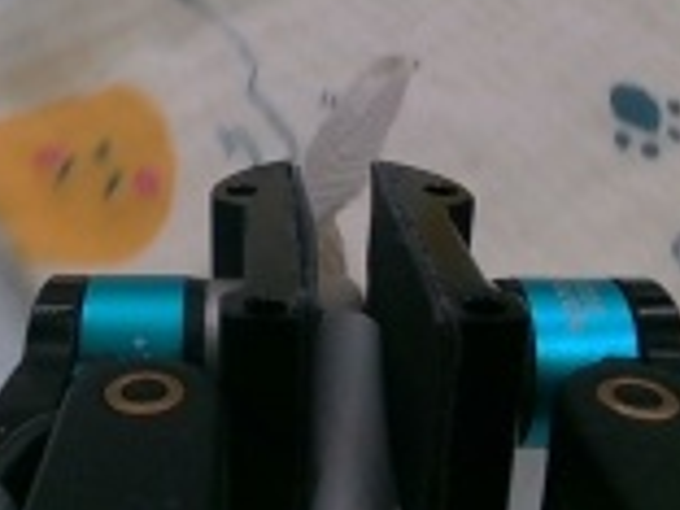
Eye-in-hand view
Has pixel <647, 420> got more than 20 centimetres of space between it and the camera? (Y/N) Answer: N
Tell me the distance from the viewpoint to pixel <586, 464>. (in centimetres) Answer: It's about 6.9 centimetres away.
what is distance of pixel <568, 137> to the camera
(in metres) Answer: 0.177 metres or so.
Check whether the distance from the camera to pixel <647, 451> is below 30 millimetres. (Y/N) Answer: N
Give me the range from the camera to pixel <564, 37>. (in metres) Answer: It's about 0.193 metres away.
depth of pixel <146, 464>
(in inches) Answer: It's about 2.5 inches away.
